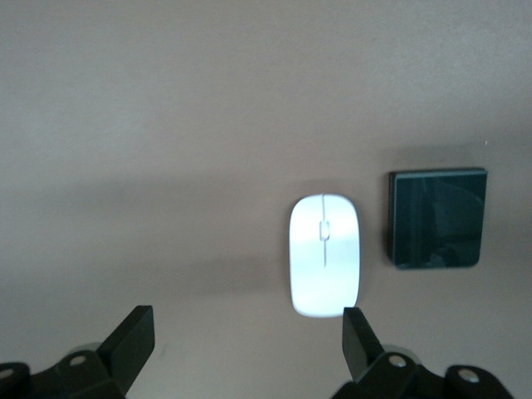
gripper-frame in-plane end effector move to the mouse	0.055 meters right and 0.027 meters up
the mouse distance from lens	0.257 meters
